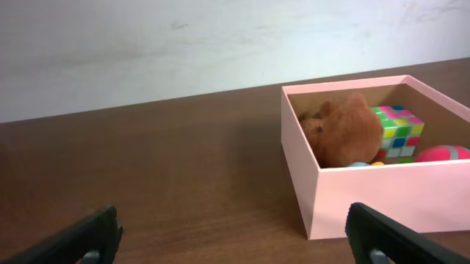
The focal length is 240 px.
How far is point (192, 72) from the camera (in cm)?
57.8
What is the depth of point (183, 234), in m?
0.276
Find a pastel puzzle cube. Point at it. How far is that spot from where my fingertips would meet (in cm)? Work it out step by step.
Where the fingertips would meet: pixel (233, 216), depth ≈ 9.5 cm
Pastel puzzle cube: pixel (404, 127), depth ≈ 31.8 cm
Ahead = object depth - fingertip depth = 31.8 - 9.5 = 22.3 cm
Right of the fingertips ≈ 22.8 cm
Down from the fingertips ≈ -4.1 cm
Total distance = sqrt(ahead^2 + right^2 + down^2) = sqrt(22.3^2 + 22.8^2 + (-4.1)^2) = 32.2 cm
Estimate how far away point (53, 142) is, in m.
0.482
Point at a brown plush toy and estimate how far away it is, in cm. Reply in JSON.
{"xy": [343, 135], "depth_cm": 29.5}
